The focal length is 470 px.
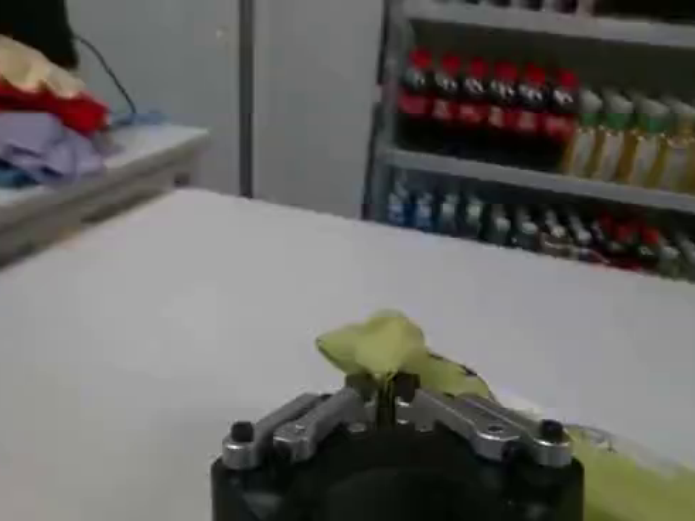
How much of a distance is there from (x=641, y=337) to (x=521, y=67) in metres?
0.966

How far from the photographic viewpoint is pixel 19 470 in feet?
0.806

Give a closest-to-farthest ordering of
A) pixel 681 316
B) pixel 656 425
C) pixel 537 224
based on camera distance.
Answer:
pixel 656 425, pixel 681 316, pixel 537 224

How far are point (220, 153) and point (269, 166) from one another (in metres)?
0.227

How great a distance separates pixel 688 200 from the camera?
110.5cm

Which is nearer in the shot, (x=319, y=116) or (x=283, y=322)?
(x=283, y=322)

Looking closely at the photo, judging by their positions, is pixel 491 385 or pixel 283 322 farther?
pixel 283 322

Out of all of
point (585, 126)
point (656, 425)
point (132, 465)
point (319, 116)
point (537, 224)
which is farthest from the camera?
point (319, 116)

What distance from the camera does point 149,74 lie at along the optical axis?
196.5 cm

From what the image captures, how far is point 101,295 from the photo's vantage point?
40.3 centimetres

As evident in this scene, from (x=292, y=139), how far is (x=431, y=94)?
0.845 m

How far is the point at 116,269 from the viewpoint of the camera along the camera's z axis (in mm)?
445

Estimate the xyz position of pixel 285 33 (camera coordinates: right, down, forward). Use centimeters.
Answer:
(-23.3, -85.2, 176.0)

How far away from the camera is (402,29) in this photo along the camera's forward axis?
3.867ft

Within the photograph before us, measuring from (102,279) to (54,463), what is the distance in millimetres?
207

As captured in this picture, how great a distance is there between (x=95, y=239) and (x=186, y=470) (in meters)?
0.331

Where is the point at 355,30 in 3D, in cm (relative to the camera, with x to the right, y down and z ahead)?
(3.1, -82.7, 168.4)

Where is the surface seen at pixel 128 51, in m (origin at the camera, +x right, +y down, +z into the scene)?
(-0.912, -0.868, 1.953)

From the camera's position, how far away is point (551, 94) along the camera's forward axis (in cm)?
113.7

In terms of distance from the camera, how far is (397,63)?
1.167 metres

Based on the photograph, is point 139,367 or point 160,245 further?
point 160,245

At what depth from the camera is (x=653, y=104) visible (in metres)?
1.112

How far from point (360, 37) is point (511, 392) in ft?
5.340
